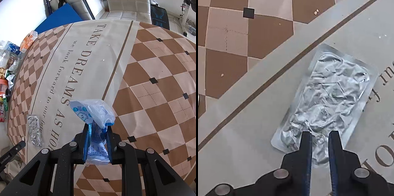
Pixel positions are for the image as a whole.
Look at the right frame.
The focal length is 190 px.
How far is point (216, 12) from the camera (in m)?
0.209
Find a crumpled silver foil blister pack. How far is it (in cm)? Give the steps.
Location: (327, 98)
Endpoints: (295, 93), (356, 124)
Size in pixels = √((356 − 295)² + (124 − 93)²) = 68 px
Real size ≈ 7.9 cm
Distance = focal length × real size ÷ size in pixels = 190 × 7.9 ÷ 68 = 22.1 cm
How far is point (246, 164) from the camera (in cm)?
19.3
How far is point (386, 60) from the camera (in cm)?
23.0
